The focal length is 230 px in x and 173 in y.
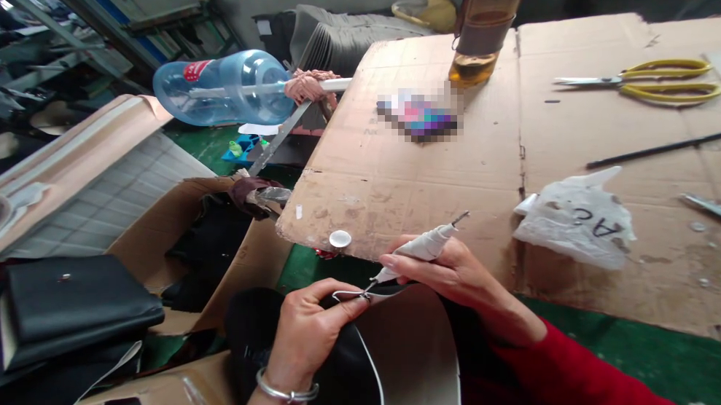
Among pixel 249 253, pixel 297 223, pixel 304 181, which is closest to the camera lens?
pixel 297 223

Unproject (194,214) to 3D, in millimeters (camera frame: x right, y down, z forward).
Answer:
(-764, 72, 963)

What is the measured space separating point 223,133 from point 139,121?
869mm

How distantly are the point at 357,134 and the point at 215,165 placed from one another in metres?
1.485

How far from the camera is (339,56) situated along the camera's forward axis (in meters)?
0.755

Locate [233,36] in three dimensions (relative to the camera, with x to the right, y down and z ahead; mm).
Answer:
(-918, -1584, 1446)

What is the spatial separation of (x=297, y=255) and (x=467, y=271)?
897mm

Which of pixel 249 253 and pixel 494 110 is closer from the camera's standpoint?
pixel 494 110

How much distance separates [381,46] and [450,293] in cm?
75.1

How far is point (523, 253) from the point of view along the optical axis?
0.308m

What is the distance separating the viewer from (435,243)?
22.6cm

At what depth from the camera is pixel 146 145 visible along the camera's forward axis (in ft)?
2.655

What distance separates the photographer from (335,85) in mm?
581

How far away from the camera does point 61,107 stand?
991mm

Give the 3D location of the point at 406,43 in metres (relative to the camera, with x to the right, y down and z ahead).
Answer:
(0.114, -0.539, 0.570)

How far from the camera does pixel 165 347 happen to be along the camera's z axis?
2.785ft

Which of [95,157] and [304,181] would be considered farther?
[95,157]

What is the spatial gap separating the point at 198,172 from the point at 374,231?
1.143 m

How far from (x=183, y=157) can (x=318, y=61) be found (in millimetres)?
839

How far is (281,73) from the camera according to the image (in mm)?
611

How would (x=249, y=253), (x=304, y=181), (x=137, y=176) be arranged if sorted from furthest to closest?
(x=137, y=176) > (x=249, y=253) > (x=304, y=181)

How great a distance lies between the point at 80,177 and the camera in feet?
2.195
